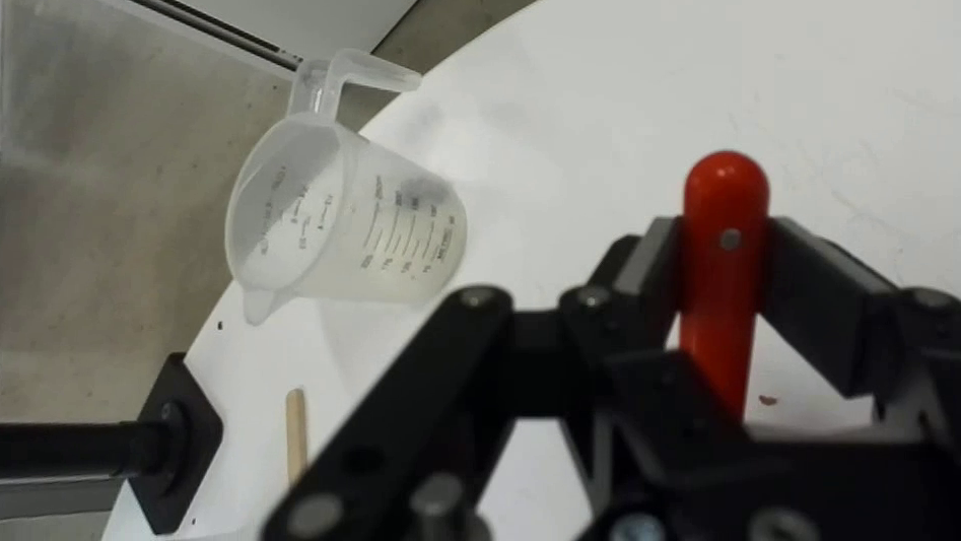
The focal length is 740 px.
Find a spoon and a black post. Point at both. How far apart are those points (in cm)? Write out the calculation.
Spoon: pixel (726, 191), depth ≈ 15.0 cm
Black post: pixel (61, 450), depth ≈ 44.2 cm
Gap in the image plane ≈ 37.2 cm
Depth gap = 44.2 - 15.0 = 29.2 cm
Distance = sqrt(gap in the image plane^2 + depth gap^2) = sqrt(37.2^2 + 29.2^2) = 47.3 cm
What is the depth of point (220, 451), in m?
0.449
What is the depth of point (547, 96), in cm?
37.0
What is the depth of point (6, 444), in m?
0.431
